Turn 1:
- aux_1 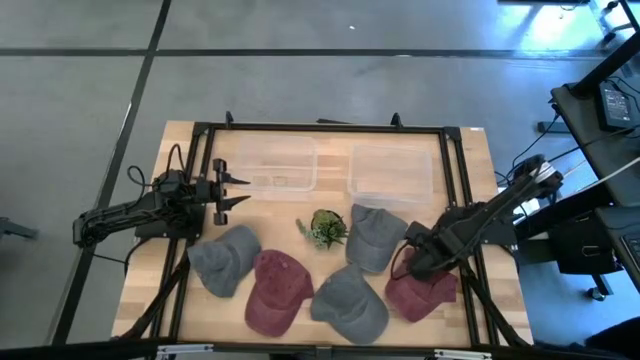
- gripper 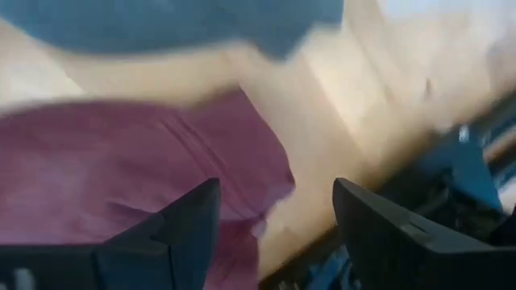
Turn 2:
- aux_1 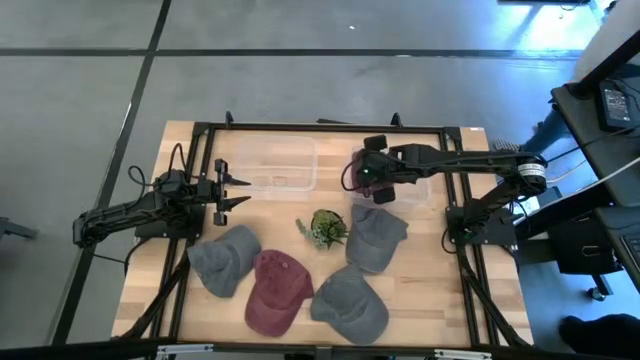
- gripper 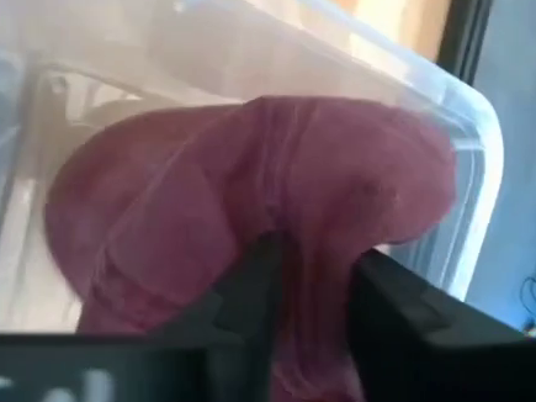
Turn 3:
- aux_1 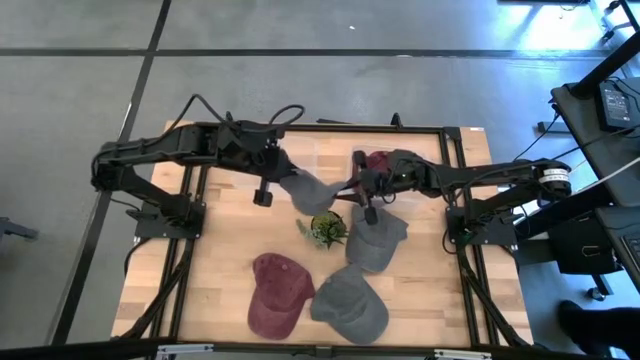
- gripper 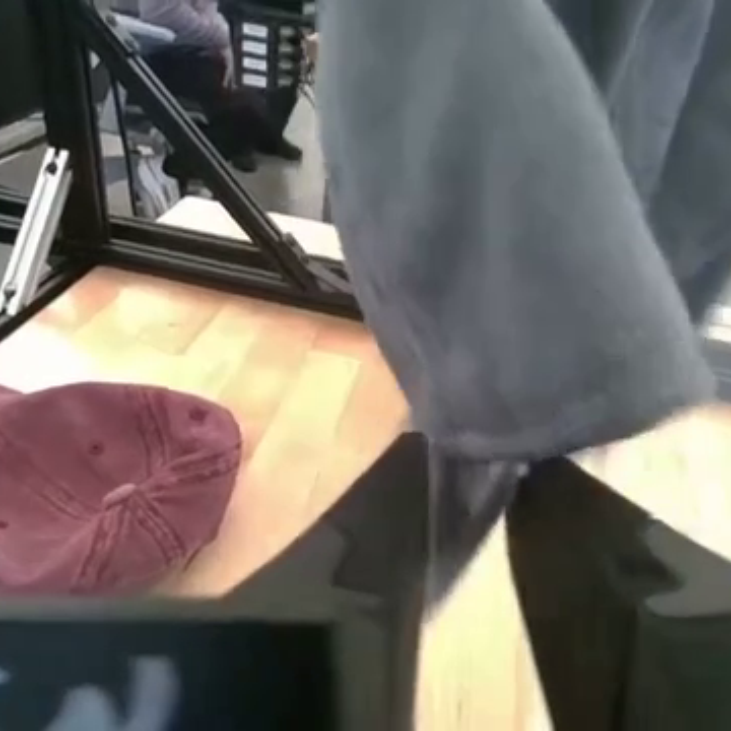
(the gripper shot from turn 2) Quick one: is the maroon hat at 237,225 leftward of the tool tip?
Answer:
yes
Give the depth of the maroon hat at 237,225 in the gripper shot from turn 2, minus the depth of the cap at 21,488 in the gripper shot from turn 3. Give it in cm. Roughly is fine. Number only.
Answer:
-26
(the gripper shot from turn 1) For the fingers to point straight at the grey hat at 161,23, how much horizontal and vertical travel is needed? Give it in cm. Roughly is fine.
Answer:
left 8; up 7
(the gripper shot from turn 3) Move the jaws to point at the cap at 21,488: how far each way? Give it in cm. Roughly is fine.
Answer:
left 22; down 14
